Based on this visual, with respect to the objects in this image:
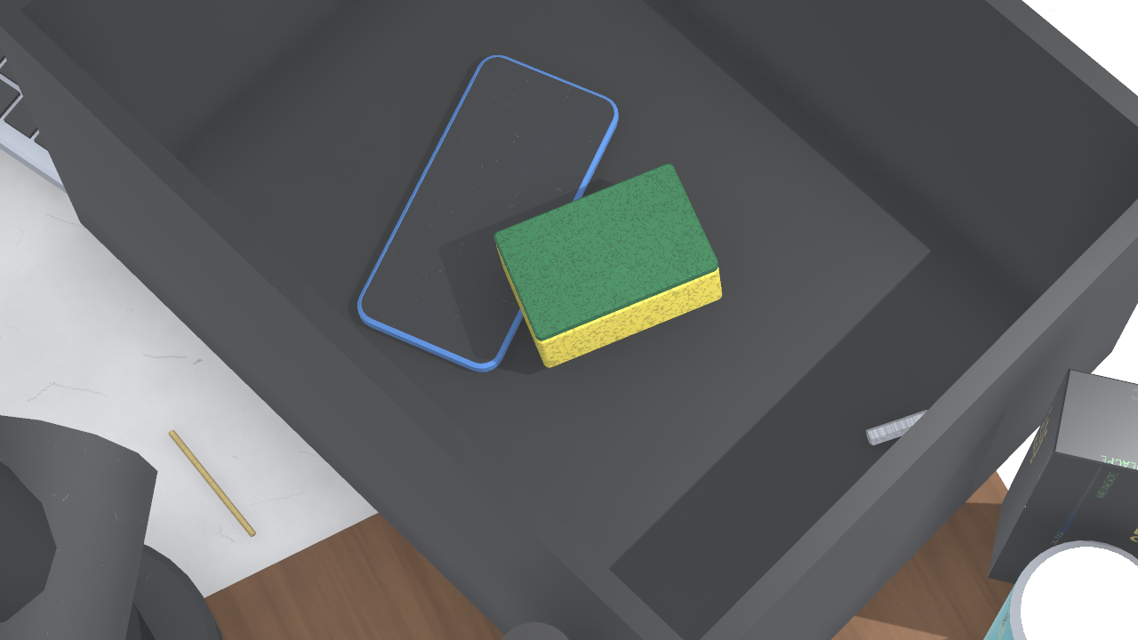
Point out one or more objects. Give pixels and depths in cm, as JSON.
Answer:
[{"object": "sponge", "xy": [609, 265], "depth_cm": 121.6}, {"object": "phone", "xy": [478, 192], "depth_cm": 127.8}]

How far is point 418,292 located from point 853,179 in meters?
0.219

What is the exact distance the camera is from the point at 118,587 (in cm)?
102.2

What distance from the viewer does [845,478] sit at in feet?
4.045

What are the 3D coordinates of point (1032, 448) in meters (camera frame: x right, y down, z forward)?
(0.199, 0.055, 1.138)

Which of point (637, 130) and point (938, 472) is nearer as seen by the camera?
point (938, 472)

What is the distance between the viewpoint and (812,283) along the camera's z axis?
126.8 centimetres

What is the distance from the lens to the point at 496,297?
1258 mm

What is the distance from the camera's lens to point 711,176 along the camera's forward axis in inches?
50.74

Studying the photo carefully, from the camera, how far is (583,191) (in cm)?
128.2

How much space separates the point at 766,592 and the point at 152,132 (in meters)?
0.422

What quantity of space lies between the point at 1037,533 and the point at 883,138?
0.217 m

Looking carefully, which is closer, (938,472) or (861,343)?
(938,472)

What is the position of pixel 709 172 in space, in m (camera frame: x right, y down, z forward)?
(0.069, -0.072, 1.290)

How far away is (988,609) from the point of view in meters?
1.213

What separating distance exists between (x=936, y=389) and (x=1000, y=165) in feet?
0.409

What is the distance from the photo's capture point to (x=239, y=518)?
1.231 metres

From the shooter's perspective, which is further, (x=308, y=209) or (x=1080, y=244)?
(x=308, y=209)
